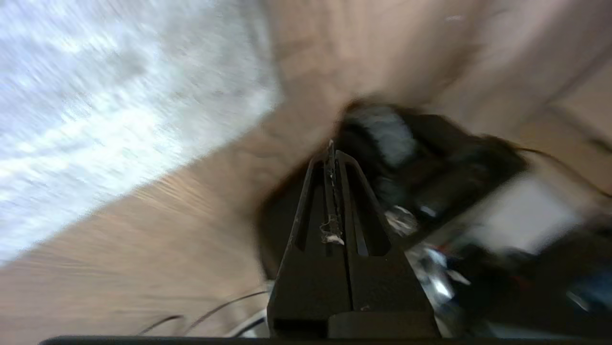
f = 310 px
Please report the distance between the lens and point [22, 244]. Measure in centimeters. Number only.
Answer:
34.7
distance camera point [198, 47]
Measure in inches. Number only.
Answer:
11.2
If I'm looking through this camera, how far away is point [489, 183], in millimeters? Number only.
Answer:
394
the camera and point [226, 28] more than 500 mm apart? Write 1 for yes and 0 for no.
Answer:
0
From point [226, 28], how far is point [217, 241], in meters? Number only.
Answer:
0.441
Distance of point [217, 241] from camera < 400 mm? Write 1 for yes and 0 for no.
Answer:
0
